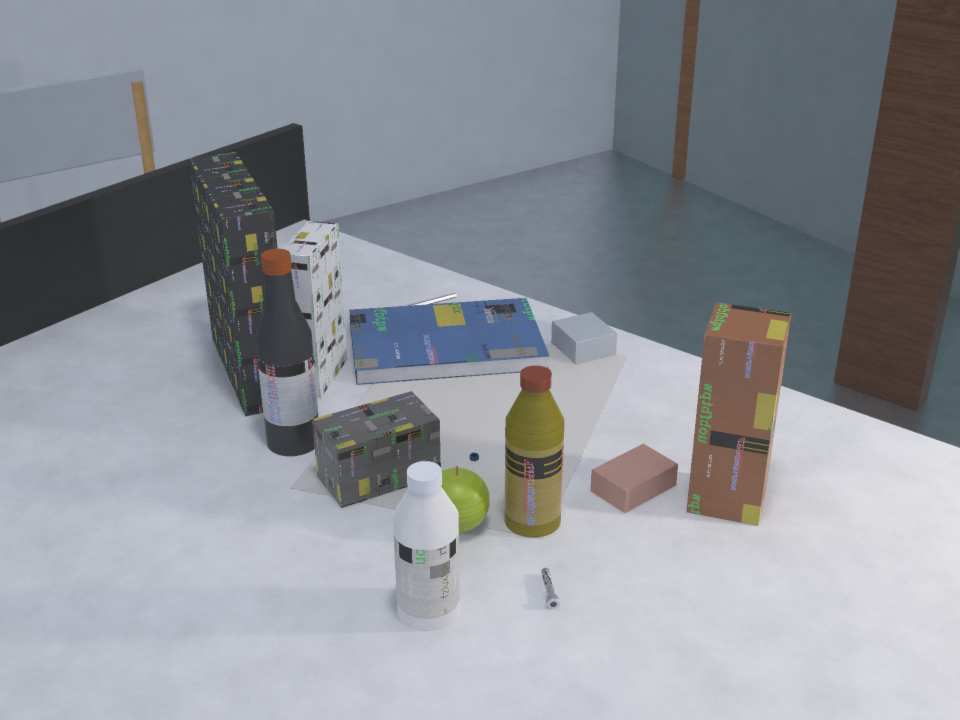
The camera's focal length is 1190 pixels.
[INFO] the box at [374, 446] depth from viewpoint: 121.7 cm.
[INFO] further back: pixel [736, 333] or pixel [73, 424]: Pixel [73, 424].
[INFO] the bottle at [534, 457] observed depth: 114.1 cm.
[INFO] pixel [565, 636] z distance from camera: 106.6 cm.
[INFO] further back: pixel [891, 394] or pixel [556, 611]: Pixel [891, 394].
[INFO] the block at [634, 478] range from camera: 122.8 cm.
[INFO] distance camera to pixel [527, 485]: 115.8 cm.
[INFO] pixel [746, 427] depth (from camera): 115.5 cm.
